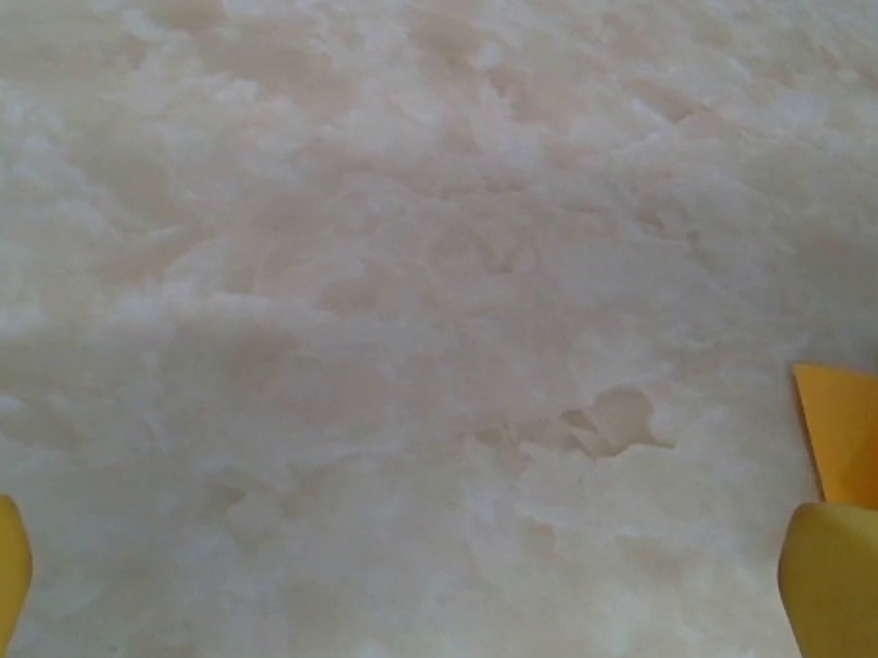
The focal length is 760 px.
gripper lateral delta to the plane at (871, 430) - right by 0.19 m
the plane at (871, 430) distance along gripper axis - 0.18 m
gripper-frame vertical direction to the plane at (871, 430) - down
